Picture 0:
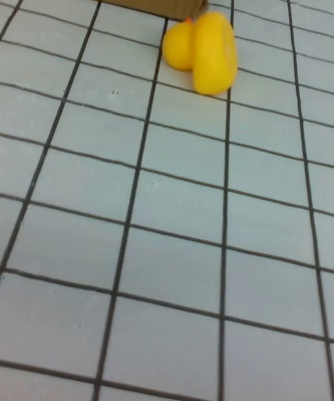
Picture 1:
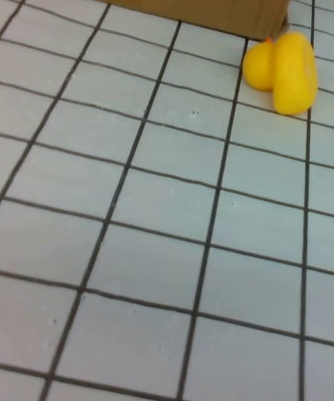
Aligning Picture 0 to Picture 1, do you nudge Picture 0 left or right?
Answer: right
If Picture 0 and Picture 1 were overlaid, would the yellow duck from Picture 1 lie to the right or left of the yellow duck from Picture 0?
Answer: right
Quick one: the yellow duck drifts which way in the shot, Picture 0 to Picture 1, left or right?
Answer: right
